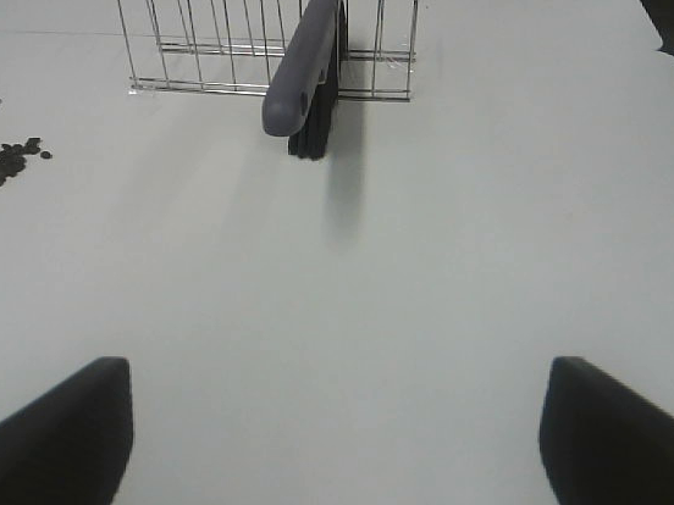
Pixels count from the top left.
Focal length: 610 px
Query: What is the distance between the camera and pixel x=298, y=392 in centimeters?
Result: about 40.2 centimeters
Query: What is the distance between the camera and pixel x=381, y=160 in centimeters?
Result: about 56.6 centimeters
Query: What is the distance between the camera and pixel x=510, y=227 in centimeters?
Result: about 50.1 centimeters
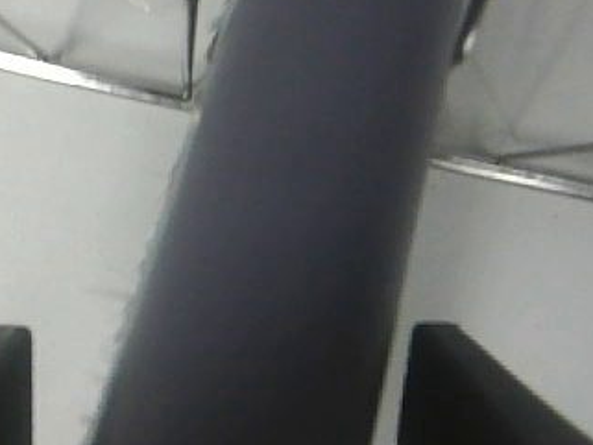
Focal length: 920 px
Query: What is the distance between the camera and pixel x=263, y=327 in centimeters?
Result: about 9.6 centimeters
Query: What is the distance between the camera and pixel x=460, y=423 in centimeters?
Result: about 10.0 centimeters
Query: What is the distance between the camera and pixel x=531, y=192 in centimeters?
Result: about 23.3 centimeters
